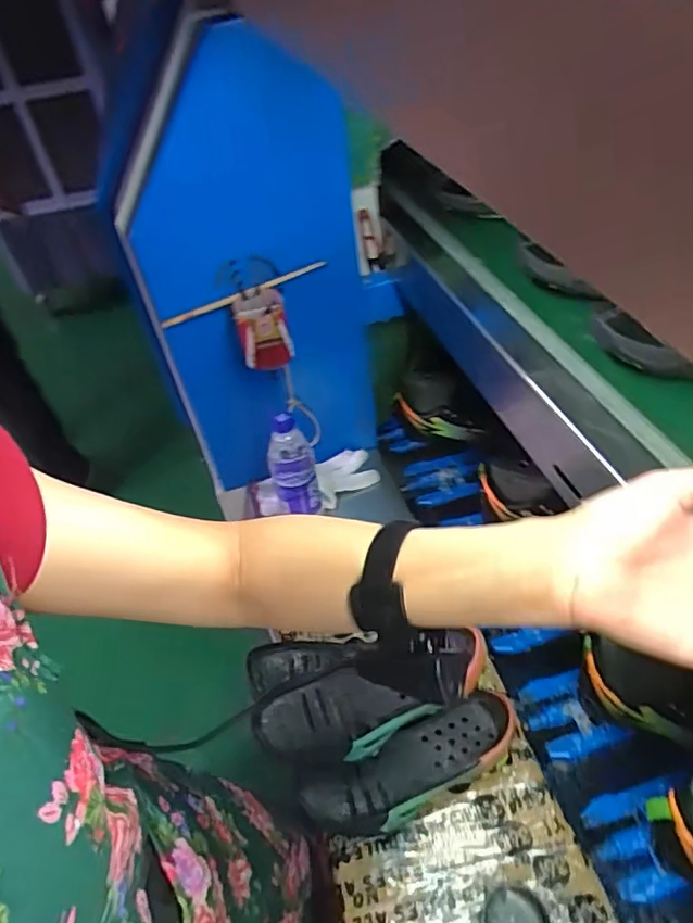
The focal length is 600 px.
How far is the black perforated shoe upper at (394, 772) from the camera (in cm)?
64.1
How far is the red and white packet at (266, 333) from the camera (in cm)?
81.3
